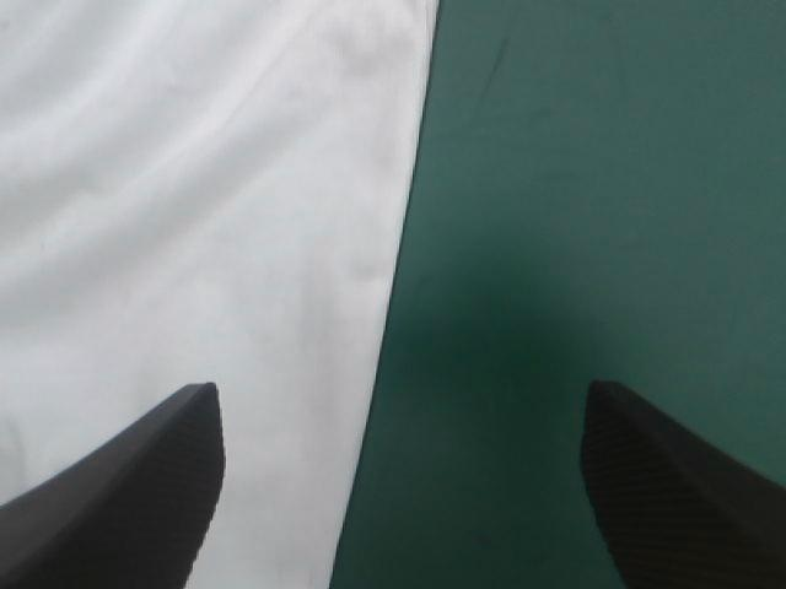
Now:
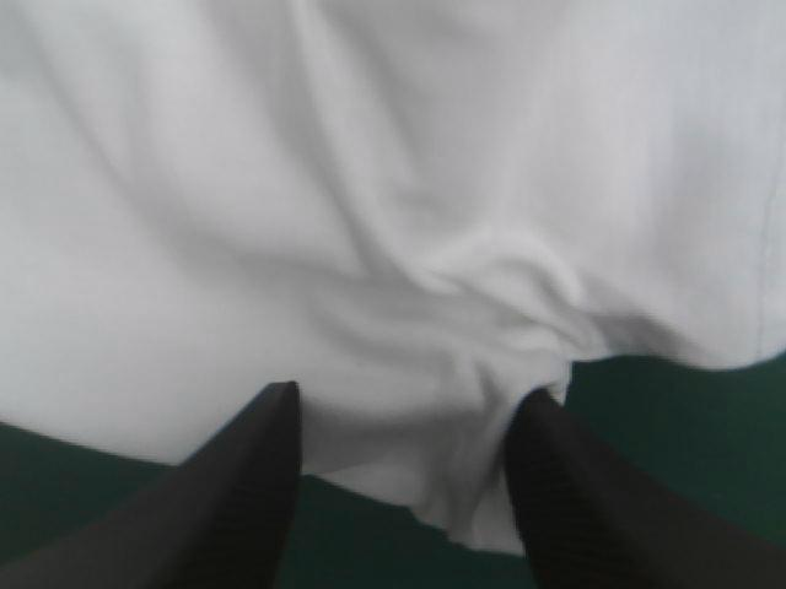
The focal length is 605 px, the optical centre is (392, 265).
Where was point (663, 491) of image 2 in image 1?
on the gripper
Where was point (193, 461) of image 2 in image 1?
on the gripper
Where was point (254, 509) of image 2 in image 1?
on the gripper
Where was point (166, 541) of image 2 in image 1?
on the gripper
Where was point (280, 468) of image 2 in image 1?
on the gripper
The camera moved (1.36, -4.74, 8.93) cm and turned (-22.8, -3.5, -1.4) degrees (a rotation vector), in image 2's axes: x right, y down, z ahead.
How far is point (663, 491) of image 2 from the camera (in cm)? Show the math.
In image 1: it moves with the camera, so can't triangulate
Estimated depth ≈ 8.0 cm
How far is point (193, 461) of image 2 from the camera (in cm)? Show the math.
In image 1: it moves with the camera, so can't triangulate
Estimated depth ≈ 8.8 cm
